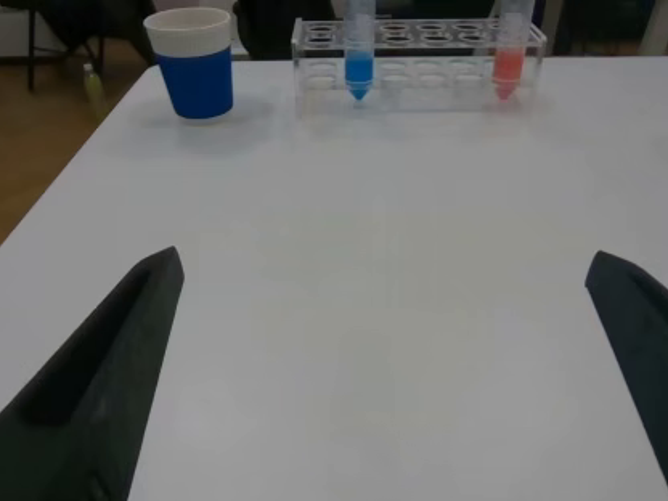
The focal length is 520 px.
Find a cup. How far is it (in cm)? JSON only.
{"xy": [187, 31], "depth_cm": 43.7}
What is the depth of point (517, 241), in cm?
36.4
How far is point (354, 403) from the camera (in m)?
0.266
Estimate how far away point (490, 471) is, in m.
0.238
